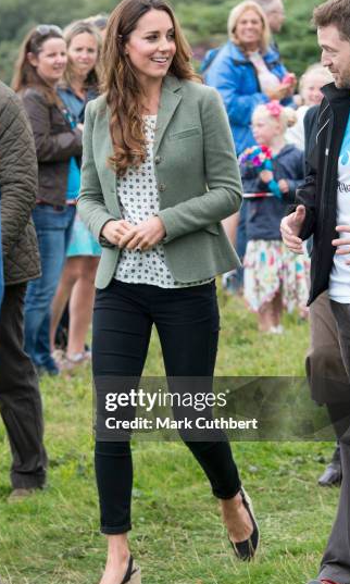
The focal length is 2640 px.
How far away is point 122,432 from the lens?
10732 millimetres

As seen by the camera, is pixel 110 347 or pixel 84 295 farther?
pixel 84 295

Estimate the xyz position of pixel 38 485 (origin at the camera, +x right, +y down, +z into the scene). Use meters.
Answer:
(-0.74, 1.05, 14.27)

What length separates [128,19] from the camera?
36.0 ft

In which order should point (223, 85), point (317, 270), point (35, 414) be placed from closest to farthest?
point (317, 270), point (35, 414), point (223, 85)

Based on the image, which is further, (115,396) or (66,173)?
(66,173)

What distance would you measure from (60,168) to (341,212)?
9230mm

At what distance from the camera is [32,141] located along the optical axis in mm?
13382

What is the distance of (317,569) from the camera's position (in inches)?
420

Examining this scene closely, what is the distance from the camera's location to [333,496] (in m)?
13.7

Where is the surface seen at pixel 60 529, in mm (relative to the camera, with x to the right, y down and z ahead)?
(-566, 1169, 13003)

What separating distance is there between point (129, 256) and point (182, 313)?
1.06 ft

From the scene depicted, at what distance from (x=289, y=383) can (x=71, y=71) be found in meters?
3.79

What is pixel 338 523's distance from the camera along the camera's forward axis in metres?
9.74

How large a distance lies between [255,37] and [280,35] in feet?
53.1

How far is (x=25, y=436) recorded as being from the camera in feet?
46.5

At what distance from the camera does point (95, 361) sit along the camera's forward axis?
10.9m

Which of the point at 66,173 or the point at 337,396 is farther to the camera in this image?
the point at 66,173

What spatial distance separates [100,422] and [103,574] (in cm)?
66

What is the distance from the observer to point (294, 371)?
60.5ft

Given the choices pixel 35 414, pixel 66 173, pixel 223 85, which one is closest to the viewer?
pixel 35 414

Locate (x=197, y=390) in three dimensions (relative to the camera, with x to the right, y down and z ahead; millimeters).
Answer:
(93, 412, 10992)

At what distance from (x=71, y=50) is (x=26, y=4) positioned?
35.9 metres
